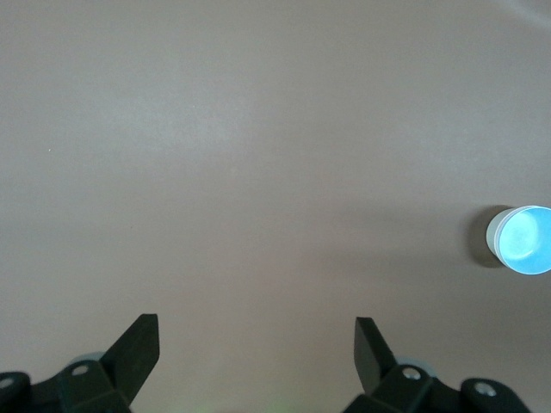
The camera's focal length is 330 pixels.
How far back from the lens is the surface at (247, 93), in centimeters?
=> Roughly 60.0cm
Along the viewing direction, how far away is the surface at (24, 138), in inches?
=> Roughly 24.6in
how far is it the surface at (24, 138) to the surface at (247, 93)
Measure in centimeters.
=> Roughly 43.1cm
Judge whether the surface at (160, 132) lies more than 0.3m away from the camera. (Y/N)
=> Y
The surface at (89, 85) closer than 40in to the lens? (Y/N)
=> Y
